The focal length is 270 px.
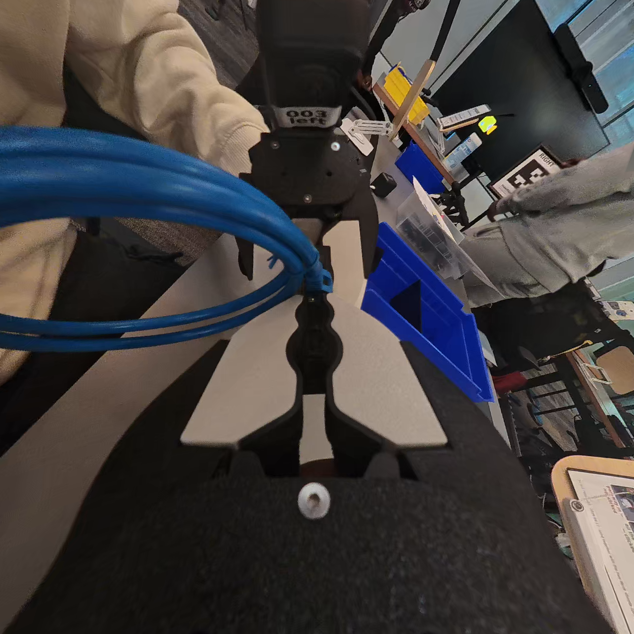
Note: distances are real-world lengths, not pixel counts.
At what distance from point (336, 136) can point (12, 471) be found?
0.293m

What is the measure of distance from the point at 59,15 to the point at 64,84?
10.2cm

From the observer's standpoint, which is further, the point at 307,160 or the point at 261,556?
the point at 307,160

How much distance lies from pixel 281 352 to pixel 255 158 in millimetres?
147

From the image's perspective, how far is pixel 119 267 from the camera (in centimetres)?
31.5

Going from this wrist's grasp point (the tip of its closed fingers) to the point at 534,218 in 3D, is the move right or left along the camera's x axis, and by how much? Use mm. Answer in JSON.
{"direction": "right", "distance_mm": 840}

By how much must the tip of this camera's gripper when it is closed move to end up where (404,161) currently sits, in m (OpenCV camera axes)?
(0.441, -0.773, 1.197)

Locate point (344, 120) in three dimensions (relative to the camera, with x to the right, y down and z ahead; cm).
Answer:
(11.6, -81.5, 110.5)

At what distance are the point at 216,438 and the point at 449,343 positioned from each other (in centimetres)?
57.4

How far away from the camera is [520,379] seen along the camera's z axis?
2310 mm

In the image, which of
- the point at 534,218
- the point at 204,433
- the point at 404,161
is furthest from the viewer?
the point at 404,161

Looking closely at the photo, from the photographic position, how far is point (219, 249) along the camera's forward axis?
343mm

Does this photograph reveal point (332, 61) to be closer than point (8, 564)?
Yes

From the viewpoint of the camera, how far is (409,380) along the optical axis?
7.9 cm

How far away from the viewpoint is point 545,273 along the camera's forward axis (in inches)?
40.78

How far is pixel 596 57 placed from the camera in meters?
3.173

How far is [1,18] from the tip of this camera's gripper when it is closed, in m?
0.289

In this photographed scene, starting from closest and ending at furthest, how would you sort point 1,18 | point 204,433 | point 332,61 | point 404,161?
point 204,433, point 332,61, point 1,18, point 404,161

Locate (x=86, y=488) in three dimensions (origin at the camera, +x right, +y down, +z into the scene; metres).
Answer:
(-0.153, 0.114, 0.176)

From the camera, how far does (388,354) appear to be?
0.292 ft

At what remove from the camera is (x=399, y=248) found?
0.508m

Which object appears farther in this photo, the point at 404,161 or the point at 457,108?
the point at 457,108

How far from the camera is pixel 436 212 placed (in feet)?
3.219

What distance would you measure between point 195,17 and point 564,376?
432.9 cm

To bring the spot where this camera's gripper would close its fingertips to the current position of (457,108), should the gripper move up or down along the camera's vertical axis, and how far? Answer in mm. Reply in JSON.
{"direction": "up", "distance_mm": 2273}

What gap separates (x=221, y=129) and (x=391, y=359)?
0.306 m

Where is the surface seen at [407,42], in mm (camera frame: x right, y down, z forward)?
(1155, -3489, 3376)
